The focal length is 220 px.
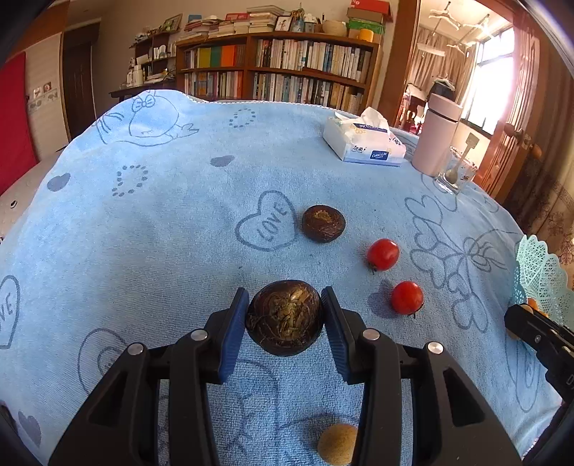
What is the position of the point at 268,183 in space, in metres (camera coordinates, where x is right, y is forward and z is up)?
(-0.018, 0.245, 0.060)

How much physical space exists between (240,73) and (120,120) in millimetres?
1388

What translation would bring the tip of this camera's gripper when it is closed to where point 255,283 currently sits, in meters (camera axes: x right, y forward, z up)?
(-0.021, 0.030, 0.000)

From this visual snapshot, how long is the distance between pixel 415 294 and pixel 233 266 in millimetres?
144

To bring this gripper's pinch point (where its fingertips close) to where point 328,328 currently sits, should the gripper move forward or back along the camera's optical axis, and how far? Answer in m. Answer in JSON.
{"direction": "back", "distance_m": 0.032}

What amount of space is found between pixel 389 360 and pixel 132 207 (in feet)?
0.811

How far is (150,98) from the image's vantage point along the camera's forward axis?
0.265m

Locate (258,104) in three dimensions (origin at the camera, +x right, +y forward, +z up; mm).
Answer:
(-55, 403, 277)

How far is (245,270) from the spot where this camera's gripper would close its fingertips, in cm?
4.7

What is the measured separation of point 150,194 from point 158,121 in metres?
0.184

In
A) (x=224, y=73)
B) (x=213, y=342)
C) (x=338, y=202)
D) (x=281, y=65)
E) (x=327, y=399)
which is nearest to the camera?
(x=213, y=342)

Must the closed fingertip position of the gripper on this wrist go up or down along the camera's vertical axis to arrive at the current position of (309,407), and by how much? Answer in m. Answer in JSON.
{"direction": "down", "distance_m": 0.069}

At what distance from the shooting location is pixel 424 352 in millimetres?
62

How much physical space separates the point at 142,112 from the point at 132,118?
0.020 meters

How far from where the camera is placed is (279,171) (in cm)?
26.5

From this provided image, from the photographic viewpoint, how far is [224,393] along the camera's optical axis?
0.104 m

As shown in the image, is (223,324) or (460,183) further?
(460,183)

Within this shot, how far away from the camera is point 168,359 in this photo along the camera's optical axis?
0.212 ft

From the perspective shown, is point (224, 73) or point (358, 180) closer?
point (358, 180)

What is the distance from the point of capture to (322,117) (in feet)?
1.325

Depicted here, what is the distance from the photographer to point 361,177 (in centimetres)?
28.7

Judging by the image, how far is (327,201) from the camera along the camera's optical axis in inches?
9.39

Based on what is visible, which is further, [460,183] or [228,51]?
[228,51]

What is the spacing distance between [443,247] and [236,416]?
264mm

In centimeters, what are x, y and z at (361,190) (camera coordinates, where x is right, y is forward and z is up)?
(9.6, 26.4, 5.9)

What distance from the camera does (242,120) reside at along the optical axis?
0.370 meters

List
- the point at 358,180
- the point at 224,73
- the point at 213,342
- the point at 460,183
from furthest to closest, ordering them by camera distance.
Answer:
1. the point at 224,73
2. the point at 460,183
3. the point at 358,180
4. the point at 213,342
